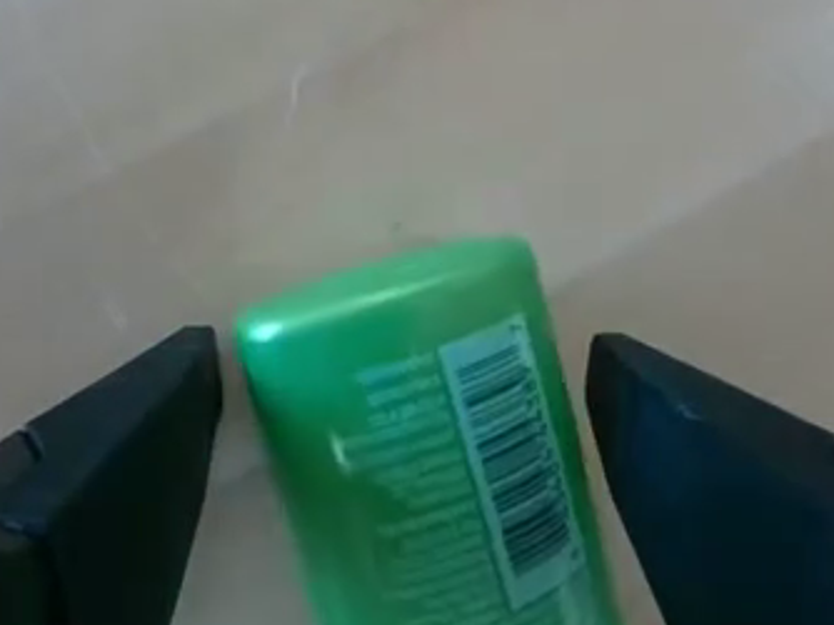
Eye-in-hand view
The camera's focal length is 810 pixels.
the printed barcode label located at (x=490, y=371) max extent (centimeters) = 3
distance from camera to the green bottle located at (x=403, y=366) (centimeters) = 8
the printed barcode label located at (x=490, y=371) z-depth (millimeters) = 86
